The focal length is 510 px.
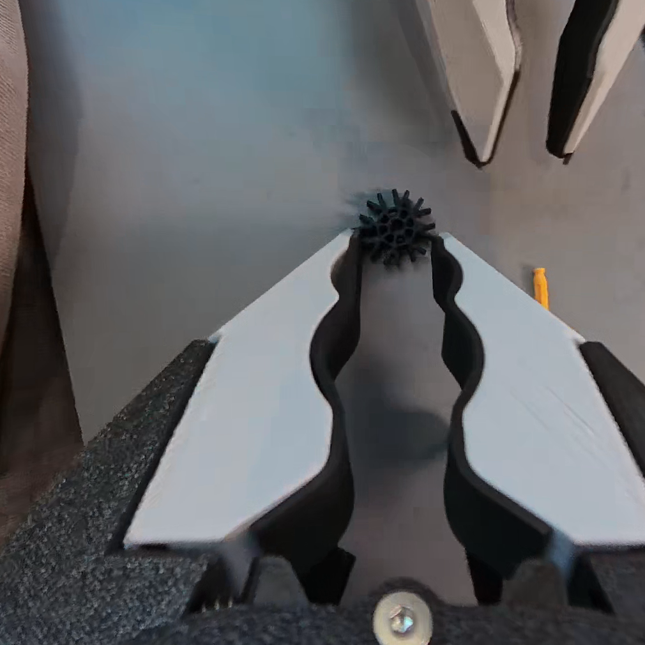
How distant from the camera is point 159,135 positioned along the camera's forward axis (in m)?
0.162

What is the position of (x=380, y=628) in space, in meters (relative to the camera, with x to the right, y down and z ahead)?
(0.007, 0.031, 0.054)

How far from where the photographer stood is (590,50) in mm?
103

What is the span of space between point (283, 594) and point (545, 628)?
0.028 m

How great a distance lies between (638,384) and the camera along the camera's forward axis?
0.080 meters

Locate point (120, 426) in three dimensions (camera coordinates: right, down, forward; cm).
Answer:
(-2.9, 1.5, 8.5)

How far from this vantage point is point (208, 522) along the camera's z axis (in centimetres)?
7.0

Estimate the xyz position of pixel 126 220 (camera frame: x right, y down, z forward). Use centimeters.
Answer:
(-5.6, -3.1, 16.2)

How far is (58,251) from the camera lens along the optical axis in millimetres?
163

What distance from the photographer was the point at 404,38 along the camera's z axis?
15.6cm

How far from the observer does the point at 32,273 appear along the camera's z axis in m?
0.168

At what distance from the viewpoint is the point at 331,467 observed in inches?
2.91

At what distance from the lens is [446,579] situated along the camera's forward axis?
150 millimetres
